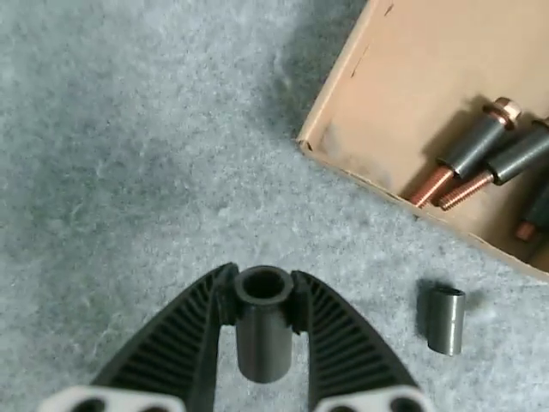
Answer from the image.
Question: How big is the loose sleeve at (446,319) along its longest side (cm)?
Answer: around 3.7 centimetres

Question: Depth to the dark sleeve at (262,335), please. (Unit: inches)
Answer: around 4.4 inches

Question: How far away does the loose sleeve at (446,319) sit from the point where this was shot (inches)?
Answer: around 8.4 inches

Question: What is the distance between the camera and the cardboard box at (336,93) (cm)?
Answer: around 19.9 centimetres

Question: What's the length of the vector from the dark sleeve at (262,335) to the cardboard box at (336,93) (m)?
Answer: around 0.132 metres

